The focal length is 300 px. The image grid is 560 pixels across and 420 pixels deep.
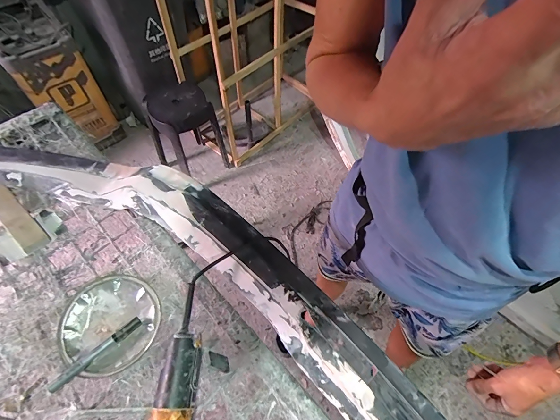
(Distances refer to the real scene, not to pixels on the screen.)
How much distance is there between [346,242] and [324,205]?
0.952 metres

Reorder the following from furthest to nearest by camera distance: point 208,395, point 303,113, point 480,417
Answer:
point 303,113, point 480,417, point 208,395

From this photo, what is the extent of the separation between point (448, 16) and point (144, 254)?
21.99 inches

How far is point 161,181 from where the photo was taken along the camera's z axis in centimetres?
58.2

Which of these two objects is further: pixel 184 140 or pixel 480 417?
pixel 184 140

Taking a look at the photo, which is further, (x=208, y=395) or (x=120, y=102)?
(x=120, y=102)

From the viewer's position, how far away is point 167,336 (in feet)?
1.638

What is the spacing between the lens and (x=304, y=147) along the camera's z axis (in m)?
1.783

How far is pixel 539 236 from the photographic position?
0.261 m

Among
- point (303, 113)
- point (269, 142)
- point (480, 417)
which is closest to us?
point (480, 417)

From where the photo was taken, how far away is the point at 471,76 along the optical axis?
11.5cm

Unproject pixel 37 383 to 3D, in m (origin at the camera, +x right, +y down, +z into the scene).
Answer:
(-0.364, 0.261, 0.456)

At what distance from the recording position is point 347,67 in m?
0.287

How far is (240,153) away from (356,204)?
4.163 feet

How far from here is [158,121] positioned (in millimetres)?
1331

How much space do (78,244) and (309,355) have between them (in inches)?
18.25

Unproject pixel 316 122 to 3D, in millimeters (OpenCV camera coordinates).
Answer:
(229, -546, 1903)

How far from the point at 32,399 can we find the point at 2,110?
1.560 m

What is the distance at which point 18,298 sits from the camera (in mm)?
517

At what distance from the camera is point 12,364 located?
1.525 feet

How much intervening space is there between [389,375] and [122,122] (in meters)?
1.932

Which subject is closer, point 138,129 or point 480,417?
point 480,417

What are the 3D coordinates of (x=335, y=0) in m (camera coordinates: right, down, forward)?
(0.049, -0.186, 0.269)
